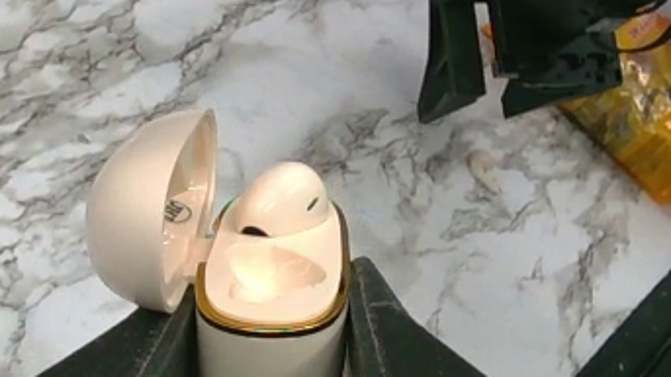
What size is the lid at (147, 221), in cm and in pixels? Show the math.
Physical size ~ 2.9 cm
Edges: (136, 303), (161, 118)
Size in pixels = sqrt((161 - 136)**2 + (303 - 118)**2) = 187 px
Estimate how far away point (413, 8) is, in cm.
60.4
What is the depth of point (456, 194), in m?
0.510
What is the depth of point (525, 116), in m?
0.583
